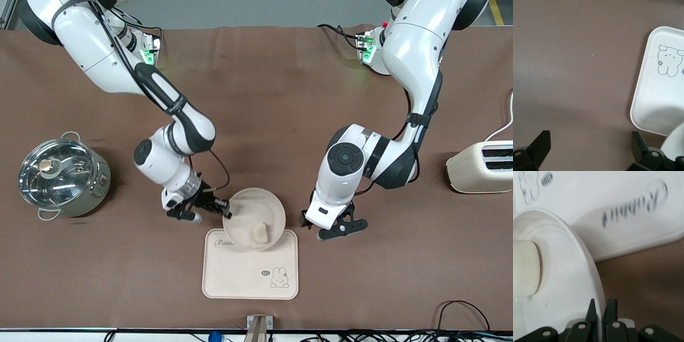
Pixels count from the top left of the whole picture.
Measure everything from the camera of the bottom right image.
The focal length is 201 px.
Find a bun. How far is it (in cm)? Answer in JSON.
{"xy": [518, 268], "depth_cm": 21.7}
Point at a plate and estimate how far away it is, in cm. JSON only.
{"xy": [559, 268], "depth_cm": 21.4}
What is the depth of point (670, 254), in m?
0.19
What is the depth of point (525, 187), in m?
0.34
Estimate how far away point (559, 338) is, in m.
0.11
